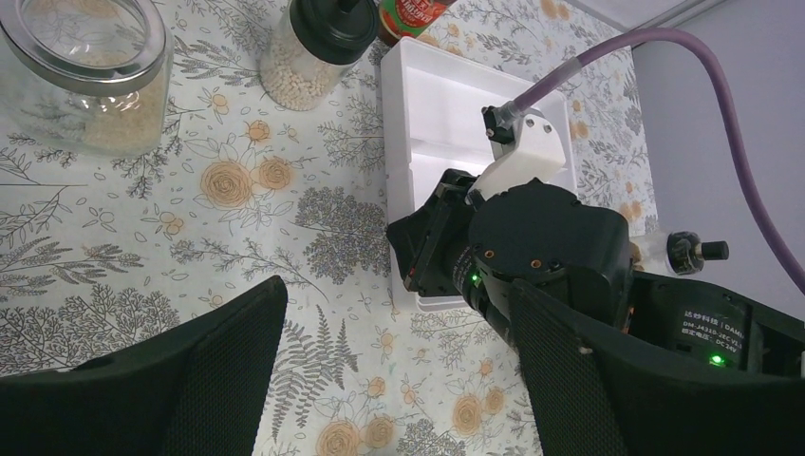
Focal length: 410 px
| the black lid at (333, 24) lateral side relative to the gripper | left |
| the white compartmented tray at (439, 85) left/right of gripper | right |
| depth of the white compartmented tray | 48.0 centimeters |
